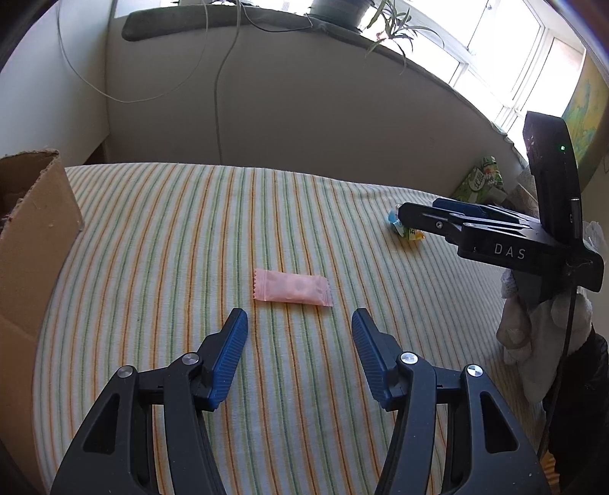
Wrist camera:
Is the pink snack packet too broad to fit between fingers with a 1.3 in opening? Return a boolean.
False
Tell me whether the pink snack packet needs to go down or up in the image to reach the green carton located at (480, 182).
Up
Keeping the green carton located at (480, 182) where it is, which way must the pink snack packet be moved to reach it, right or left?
Right
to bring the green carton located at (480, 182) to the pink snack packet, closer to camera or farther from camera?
Closer
